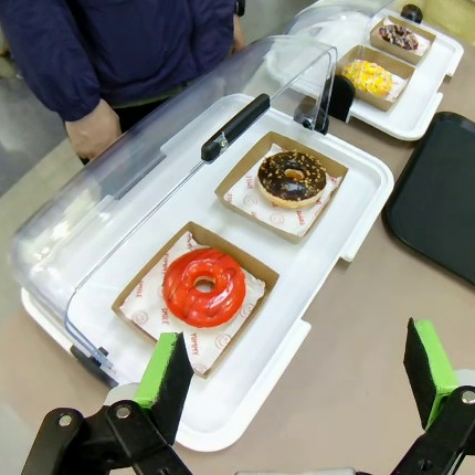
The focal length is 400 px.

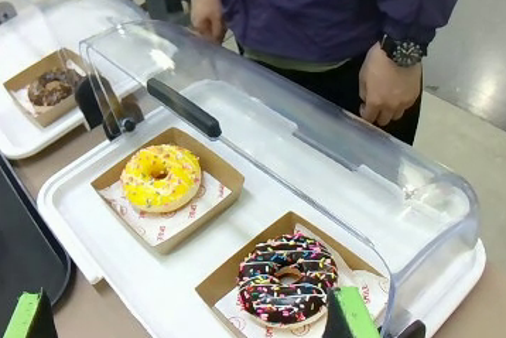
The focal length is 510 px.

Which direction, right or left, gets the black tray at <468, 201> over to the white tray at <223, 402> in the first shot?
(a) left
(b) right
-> (a) left
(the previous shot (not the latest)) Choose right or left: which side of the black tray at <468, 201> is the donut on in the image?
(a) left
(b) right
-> (a) left
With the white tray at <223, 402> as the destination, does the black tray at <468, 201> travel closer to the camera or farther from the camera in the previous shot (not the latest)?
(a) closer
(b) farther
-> (a) closer
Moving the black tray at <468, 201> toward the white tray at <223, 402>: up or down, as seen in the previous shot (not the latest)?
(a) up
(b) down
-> (b) down
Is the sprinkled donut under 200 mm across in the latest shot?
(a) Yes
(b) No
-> (a) Yes
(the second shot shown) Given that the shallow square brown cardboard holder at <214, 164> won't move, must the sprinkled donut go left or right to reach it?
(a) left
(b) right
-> (a) left
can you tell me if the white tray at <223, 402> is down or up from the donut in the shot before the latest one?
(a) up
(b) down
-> (b) down
